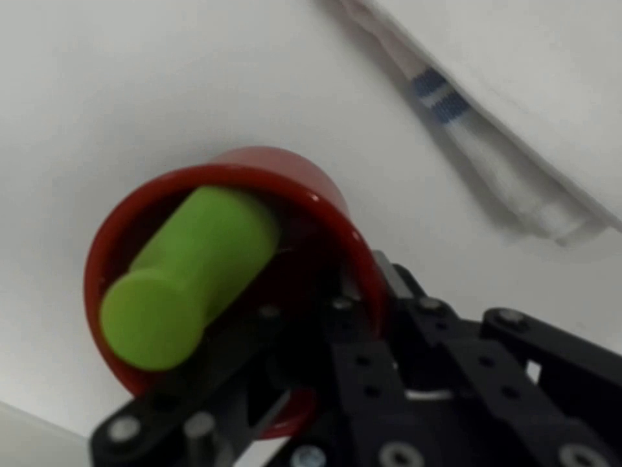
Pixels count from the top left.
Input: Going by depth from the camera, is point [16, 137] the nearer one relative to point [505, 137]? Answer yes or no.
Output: No.
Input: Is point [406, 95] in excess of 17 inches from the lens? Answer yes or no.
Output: No.
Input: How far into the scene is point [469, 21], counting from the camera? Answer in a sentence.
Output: It's 7.2 inches away.
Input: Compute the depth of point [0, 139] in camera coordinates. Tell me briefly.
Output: 8.9 inches from the camera.
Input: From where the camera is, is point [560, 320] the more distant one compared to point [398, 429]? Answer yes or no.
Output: Yes.
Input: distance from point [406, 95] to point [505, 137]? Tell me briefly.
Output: Roughly 1.7 inches in a straight line.
